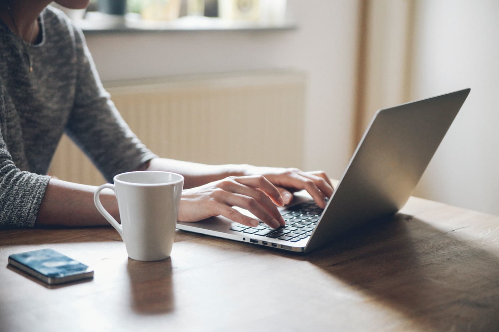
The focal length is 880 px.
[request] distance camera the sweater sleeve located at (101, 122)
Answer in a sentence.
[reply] From the viewpoint of this photo, the sweater sleeve located at (101, 122) is 164.6 centimeters away.
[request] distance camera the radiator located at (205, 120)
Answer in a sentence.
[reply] From the viewpoint of this photo, the radiator located at (205, 120) is 249.3 centimeters away.
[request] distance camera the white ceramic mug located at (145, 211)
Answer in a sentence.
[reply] From the viewpoint of this photo, the white ceramic mug located at (145, 211) is 108.4 centimeters away.
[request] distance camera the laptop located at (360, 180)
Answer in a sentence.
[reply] From the viewpoint of this photo, the laptop located at (360, 180) is 113.5 centimeters away.
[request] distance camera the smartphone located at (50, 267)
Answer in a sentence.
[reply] From the viewpoint of this photo, the smartphone located at (50, 267) is 104.6 centimeters away.
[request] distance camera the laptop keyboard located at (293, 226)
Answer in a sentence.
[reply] From the viewpoint of this photo, the laptop keyboard located at (293, 226) is 121.4 centimeters away.
